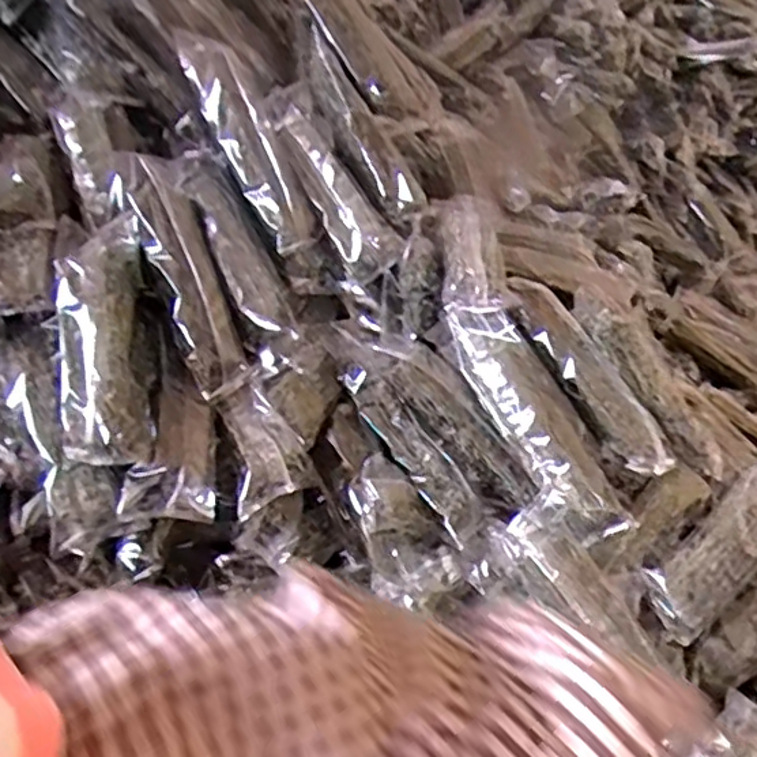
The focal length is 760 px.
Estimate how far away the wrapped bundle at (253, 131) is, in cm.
92.4
